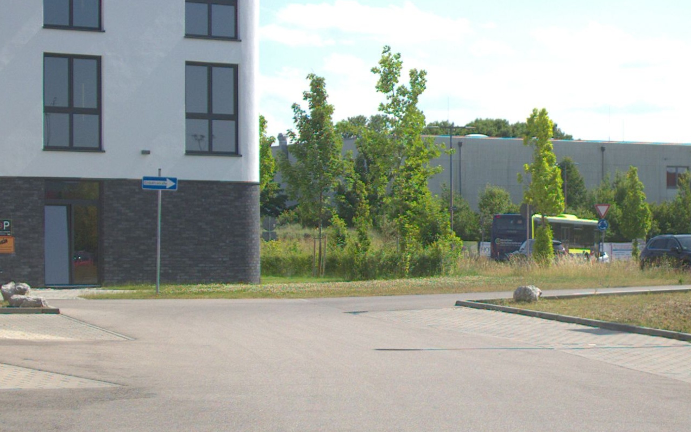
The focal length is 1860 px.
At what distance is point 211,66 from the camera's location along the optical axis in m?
51.8

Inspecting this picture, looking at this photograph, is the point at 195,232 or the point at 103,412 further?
the point at 195,232

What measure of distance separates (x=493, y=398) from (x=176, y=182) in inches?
1074

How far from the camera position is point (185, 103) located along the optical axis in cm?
5093

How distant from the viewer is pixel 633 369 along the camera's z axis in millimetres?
20626

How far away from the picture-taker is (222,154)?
169 feet

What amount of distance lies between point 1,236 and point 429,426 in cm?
3554

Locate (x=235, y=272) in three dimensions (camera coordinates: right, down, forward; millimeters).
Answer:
(-3044, 1558, 51620)

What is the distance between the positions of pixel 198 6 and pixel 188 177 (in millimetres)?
9639

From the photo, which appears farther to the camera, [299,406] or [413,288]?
[413,288]

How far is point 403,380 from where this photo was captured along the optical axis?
18.0 m

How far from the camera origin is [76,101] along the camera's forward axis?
1954 inches

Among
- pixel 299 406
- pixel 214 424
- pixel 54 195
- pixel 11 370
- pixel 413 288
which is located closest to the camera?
pixel 214 424

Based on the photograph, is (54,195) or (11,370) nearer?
(11,370)

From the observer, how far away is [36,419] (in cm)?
1385

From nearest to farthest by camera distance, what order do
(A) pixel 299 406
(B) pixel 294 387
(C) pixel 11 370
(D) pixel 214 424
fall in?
(D) pixel 214 424 < (A) pixel 299 406 < (B) pixel 294 387 < (C) pixel 11 370

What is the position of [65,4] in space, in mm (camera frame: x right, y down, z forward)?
(-7403, -5576, 49671)

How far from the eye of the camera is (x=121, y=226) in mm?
49875

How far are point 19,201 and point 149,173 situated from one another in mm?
3782

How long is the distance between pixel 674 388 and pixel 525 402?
2732mm

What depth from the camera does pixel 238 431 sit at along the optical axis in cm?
1331

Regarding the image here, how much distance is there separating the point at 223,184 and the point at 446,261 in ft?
24.4

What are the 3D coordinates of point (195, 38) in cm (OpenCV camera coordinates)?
(-409, -482, 5110)
